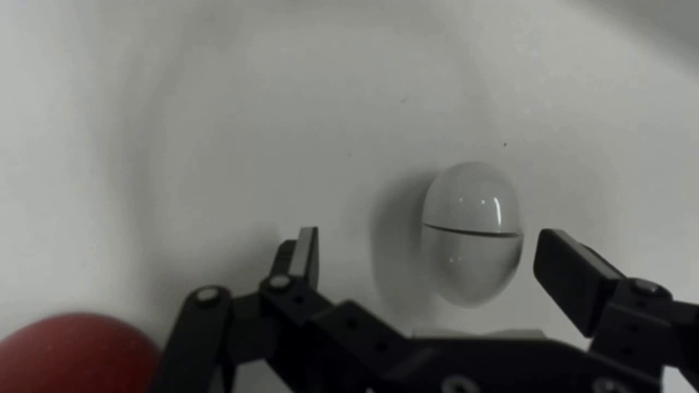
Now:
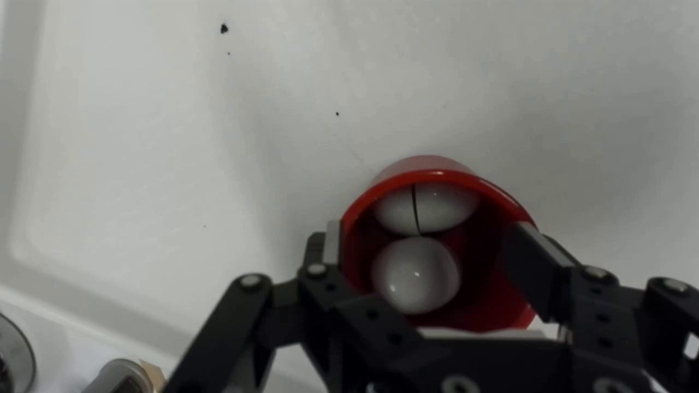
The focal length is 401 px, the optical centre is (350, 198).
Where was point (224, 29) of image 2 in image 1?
out of view
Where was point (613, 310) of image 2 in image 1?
on the gripper
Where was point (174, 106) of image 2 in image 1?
out of view
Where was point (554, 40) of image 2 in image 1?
[230, 192]
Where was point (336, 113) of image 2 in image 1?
out of view
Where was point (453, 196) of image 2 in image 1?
moved
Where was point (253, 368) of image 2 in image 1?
on the gripper
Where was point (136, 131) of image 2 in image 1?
out of view
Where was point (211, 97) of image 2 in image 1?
out of view
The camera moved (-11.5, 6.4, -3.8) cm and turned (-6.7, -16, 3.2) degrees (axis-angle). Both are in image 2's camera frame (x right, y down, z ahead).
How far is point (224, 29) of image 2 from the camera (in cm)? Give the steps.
Same point in image 1: out of view, so can't triangulate
Depth ~ 25.0 cm
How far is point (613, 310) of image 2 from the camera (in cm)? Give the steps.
Same point in image 1: it moves with the camera, so can't triangulate
Depth ~ 9.8 cm
